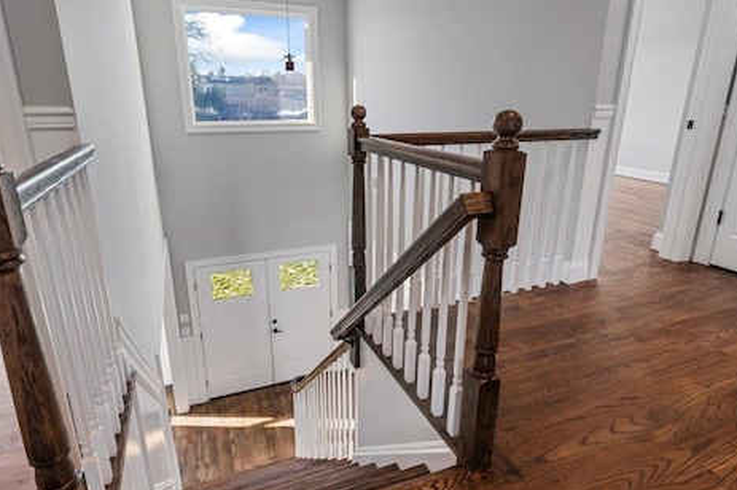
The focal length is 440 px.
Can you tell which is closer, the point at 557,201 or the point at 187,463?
the point at 557,201

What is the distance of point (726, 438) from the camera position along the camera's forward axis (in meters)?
1.55

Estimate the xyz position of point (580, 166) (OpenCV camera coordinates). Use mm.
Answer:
(1223, -457, 2512)

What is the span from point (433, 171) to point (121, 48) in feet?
9.76

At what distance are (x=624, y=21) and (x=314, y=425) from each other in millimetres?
3329

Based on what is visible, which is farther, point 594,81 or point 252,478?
point 252,478

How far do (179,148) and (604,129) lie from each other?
4.48 meters

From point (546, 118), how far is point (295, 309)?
4457 mm

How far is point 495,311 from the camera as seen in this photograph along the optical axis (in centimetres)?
132

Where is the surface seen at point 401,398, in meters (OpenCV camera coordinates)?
(0.15, 0.69, 1.97)

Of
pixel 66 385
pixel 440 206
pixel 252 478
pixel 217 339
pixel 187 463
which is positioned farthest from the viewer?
pixel 217 339

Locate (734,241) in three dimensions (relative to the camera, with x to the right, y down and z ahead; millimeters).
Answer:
(2380, -29, 2845)

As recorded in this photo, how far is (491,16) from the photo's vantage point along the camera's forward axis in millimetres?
3070

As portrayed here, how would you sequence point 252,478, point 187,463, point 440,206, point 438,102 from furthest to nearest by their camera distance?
point 187,463 > point 438,102 > point 252,478 > point 440,206

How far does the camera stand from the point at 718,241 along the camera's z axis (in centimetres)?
293

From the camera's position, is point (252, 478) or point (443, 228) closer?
point (443, 228)

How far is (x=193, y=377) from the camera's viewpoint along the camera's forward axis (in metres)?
5.74

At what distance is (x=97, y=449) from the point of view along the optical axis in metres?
1.23

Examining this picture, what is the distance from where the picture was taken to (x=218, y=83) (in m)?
5.27

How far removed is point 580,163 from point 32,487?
9.28 feet

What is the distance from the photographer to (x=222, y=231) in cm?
554

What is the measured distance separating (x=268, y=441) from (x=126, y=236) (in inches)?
138

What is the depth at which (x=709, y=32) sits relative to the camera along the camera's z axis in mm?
2737
